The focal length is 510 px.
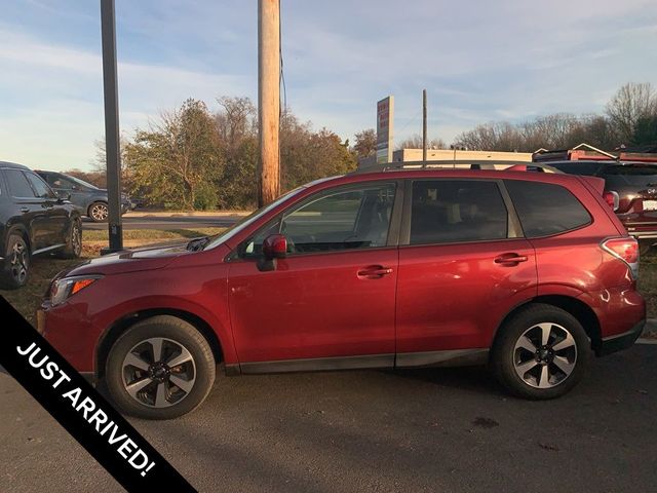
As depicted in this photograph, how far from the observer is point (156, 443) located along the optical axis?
3266 millimetres

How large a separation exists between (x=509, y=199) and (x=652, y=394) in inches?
75.6

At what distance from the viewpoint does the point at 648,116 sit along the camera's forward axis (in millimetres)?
55750

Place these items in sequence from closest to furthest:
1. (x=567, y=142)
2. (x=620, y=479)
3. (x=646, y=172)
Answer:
(x=620, y=479), (x=646, y=172), (x=567, y=142)

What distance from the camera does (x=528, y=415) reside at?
11.9 ft

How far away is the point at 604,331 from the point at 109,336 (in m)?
3.72

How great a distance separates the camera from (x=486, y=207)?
13.0ft

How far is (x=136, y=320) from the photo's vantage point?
360 cm

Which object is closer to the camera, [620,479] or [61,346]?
[620,479]

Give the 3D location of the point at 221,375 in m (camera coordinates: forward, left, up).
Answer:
(4.44, 0.94, -1.13)

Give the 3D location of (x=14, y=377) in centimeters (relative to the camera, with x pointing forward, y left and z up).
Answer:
(408, 253, -105)

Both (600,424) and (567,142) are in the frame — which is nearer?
(600,424)

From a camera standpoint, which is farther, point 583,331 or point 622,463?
point 583,331

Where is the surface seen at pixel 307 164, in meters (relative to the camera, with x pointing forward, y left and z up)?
(34.97, 1.45, 5.63)

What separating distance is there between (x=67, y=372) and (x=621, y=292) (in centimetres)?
404

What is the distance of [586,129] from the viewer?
6650cm

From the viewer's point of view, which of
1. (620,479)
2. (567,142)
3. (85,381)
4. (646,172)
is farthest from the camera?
(567,142)

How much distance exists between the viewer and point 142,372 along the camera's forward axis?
3.58 metres

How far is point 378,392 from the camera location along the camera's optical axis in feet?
13.3

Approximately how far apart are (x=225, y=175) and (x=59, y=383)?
3043cm

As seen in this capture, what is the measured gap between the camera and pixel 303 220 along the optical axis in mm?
3852

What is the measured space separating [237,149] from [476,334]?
103 feet

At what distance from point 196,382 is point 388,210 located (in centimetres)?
189
